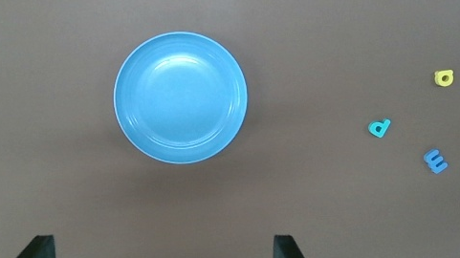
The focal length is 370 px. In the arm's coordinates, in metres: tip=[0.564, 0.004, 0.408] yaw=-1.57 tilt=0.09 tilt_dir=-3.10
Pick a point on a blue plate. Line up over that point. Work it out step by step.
Blue plate: pixel (180, 94)
Where the gripper would land: (180, 96)
Gap right in the image ~ 0.000 m
Gap up in the image ~ 0.004 m
Image right, in the arm's axes = (cos(yaw), sin(yaw)) = (cos(-1.57), sin(-1.57)) = (0.001, -1.000)
Image up, in the arm's axes = (-sin(yaw), cos(yaw)) = (1.000, 0.001)
Move = gap right * image right + gap up * image up = 0.000 * (0.001, -1.000) + 0.004 * (1.000, 0.001) = (0.004, 0.000) m
New position = tip + move = (0.564, 0.004) + (0.004, 0.000) = (0.568, 0.004) m
Length of the move = sqrt(0.004**2 + 0.000**2) = 0.004 m
Lined up before the move (within 0.02 m)? 0.004 < 0.02, so yes
